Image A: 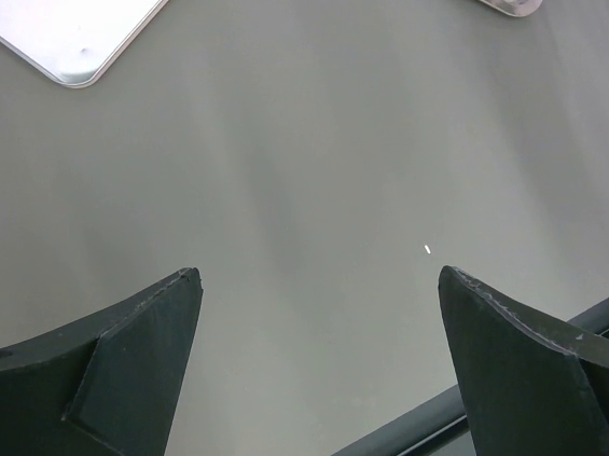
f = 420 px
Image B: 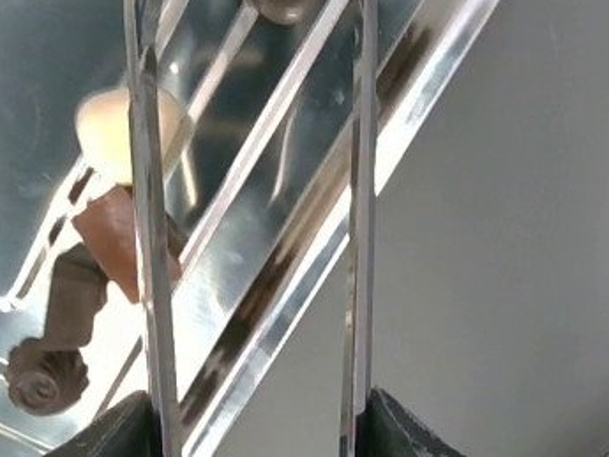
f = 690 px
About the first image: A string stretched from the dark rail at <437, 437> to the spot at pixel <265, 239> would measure 23 cm.
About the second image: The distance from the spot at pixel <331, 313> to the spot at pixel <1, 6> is 15 cm.
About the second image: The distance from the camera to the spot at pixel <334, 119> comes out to 24 cm.
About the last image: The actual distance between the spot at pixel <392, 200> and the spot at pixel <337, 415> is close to 9 cm.
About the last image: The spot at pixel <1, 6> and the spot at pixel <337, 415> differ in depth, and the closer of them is the spot at pixel <1, 6>.
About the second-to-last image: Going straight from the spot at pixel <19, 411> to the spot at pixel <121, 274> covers 25 cm.
